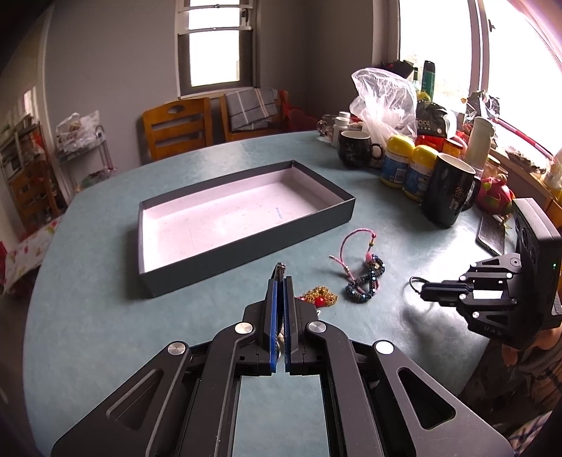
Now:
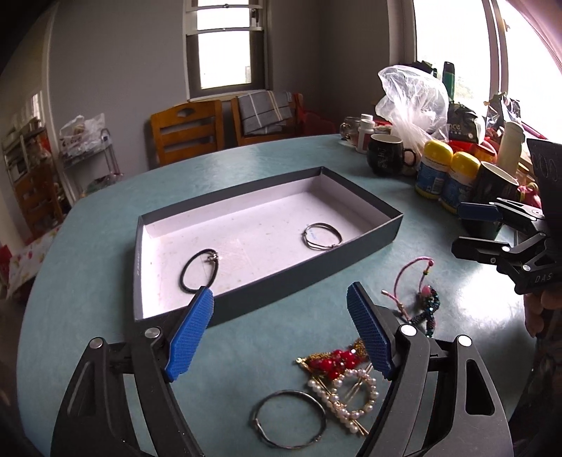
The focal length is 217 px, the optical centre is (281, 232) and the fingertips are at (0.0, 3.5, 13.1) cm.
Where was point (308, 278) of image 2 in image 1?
[271, 245]
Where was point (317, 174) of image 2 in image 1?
[289, 167]
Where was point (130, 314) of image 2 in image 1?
[135, 272]
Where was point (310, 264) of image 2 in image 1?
[271, 233]
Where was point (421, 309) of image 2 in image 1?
[366, 273]
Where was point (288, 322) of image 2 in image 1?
[254, 278]
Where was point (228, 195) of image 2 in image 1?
[212, 185]
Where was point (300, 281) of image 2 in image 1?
[265, 248]
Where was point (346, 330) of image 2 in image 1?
[299, 285]
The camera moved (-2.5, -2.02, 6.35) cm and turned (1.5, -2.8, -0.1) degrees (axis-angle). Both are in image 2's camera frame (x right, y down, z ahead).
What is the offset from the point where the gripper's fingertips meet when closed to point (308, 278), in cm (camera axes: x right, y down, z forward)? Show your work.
Match in image 1: (271, 245)
Lens distortion: small
With the camera's turn undone = (271, 245) rotated by (-1.5, 2.8, 0.1) degrees = (282, 251)
Parallax in y = 251 - 278 = -27 px
Pixels from centre = 251 - 232 = 19 px
Depth = (focal length * move down - pixels from centre * move ahead) / parallax = (217 * (-2.02) - 19 * 6.35) / (-27) = (-438.34 - 120.65) / (-27) = -558.99 / (-27) = 20.7 cm
Right of the camera: about 2.7 cm
Down from the camera: about 4.5 cm
From the fingertips = (right, down, depth) - fingertips = (2.7, 4.5, 20.7) - (0.0, 3.5, 13.1) = (2.7, 1.0, 7.6) cm
If I closed now, would that point be between the fingertips? no
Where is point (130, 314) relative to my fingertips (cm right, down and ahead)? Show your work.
Match in image 1: (135, 272)
Lens distortion: too large to triangulate
Depth: about 17.5 cm
Right of the camera: about -15.8 cm
Down from the camera: about 8.6 cm
From the fingertips = (right, down, depth) - fingertips = (-15.8, 8.6, 17.5) - (0.0, 3.5, 13.1) = (-15.8, 5.1, 4.4) cm
If I closed now, would that point be between the fingertips? no
